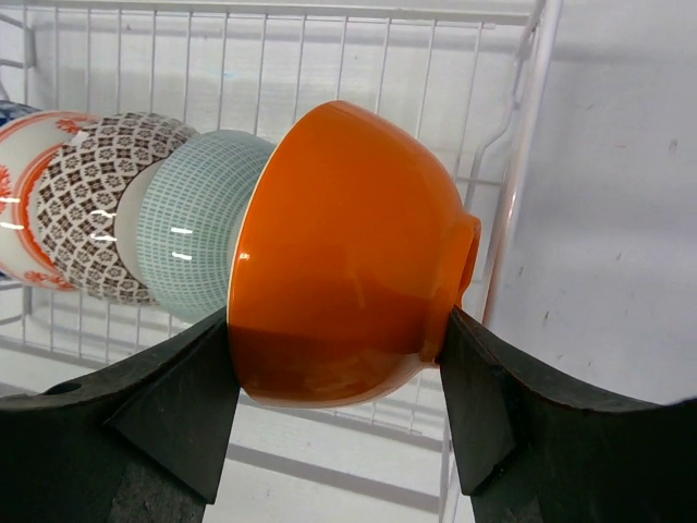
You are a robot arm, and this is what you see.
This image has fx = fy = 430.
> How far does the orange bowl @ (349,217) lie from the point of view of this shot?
about 11.5 centimetres
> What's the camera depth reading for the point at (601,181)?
about 27.6 centimetres
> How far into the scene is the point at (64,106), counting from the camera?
about 35.6 centimetres
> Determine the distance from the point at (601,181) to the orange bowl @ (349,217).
about 23.1 centimetres
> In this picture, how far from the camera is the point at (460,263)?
about 12.7 centimetres
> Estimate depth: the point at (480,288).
about 30.2 centimetres
